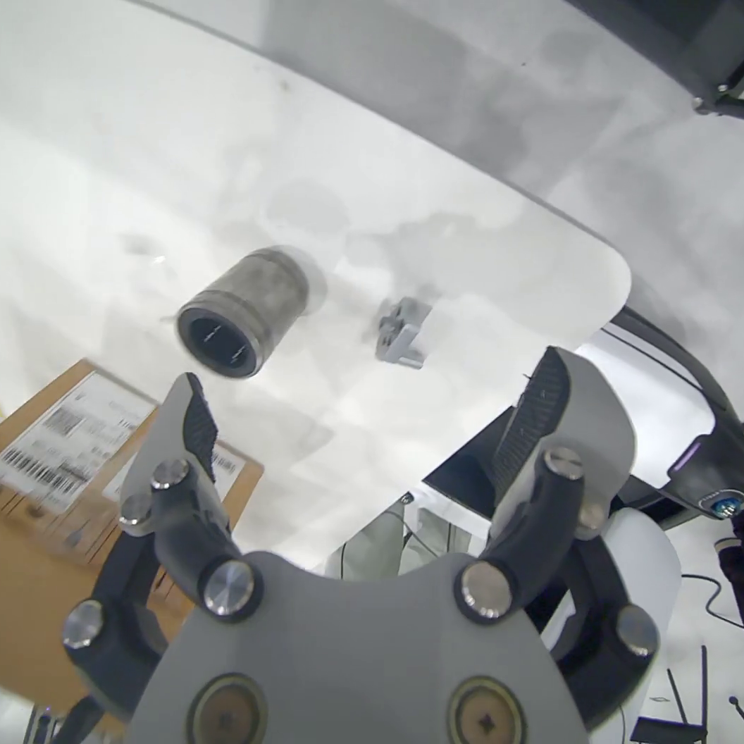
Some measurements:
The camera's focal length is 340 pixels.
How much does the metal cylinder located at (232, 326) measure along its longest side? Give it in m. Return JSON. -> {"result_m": 0.083}
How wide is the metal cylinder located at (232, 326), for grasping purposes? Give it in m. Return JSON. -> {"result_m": 0.047}
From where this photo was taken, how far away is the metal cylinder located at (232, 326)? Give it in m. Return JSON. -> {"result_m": 0.166}
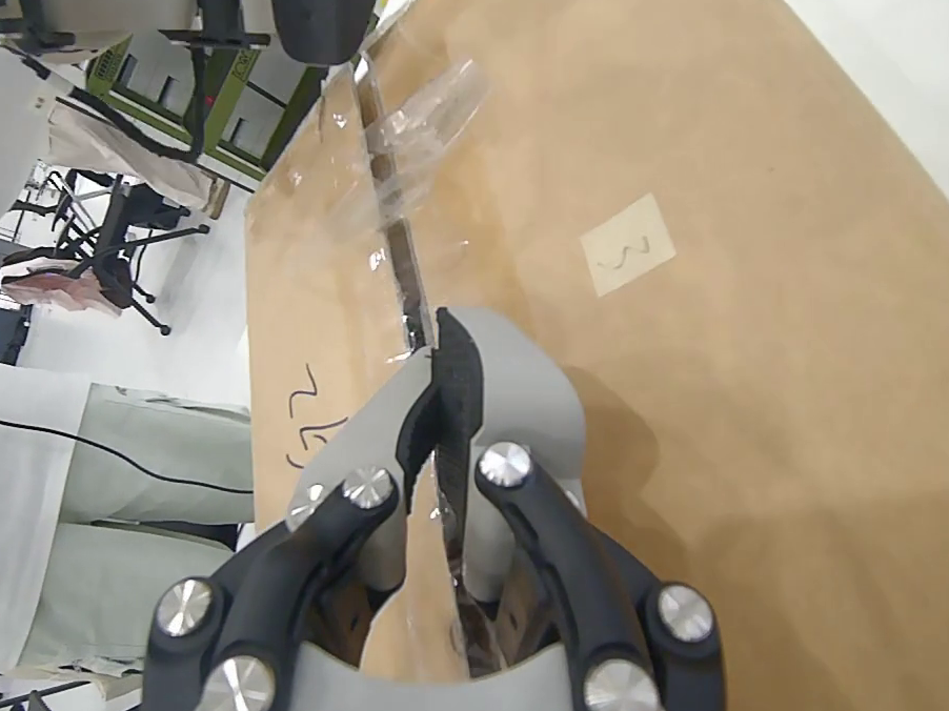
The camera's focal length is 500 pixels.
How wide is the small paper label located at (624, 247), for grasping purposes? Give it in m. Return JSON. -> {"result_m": 0.020}
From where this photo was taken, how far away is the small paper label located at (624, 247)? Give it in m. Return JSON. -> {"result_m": 0.119}
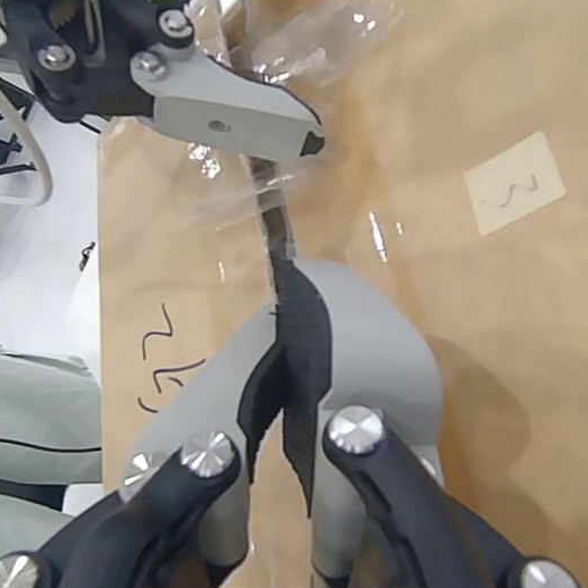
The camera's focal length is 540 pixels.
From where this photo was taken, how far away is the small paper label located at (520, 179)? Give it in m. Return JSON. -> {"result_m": 0.122}
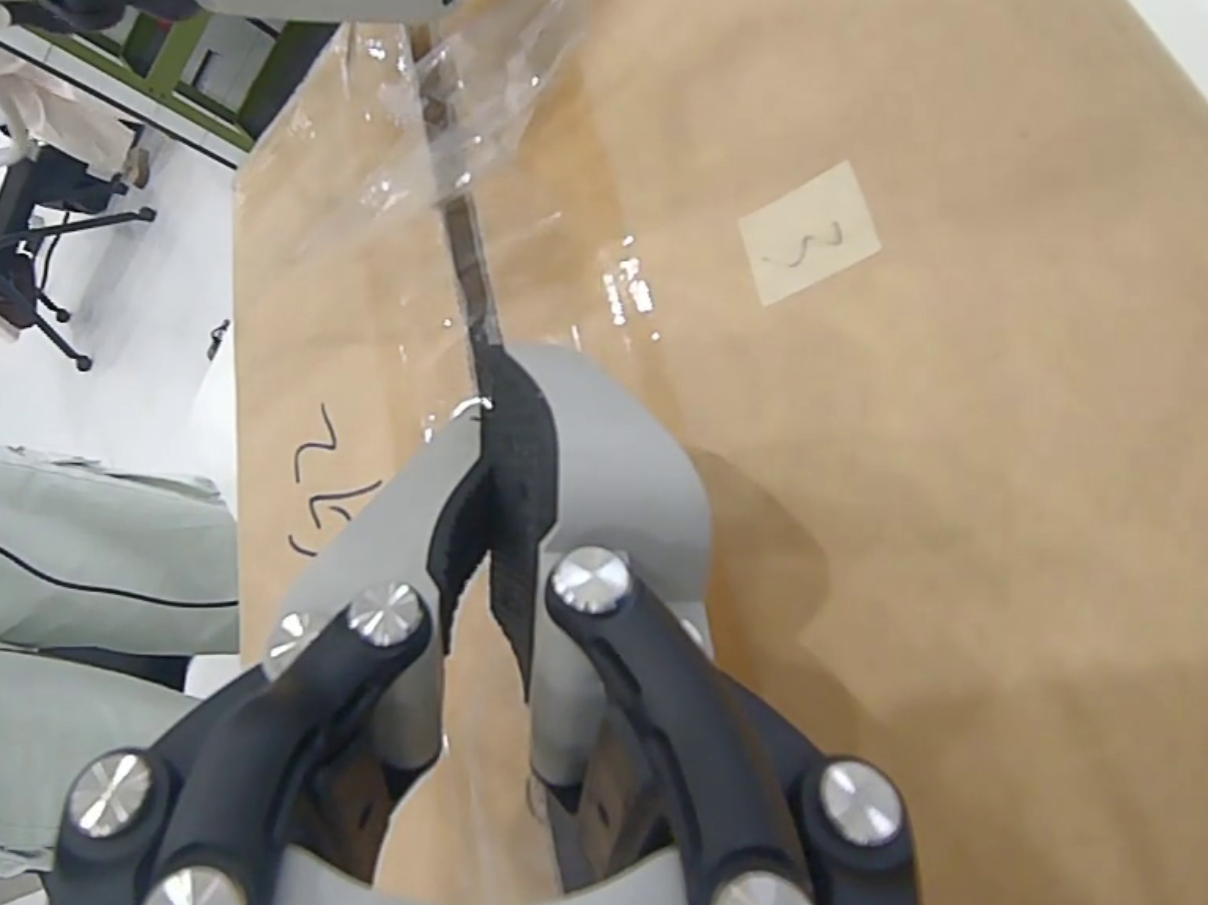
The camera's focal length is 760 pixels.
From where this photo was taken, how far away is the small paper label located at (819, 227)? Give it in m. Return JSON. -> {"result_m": 0.123}
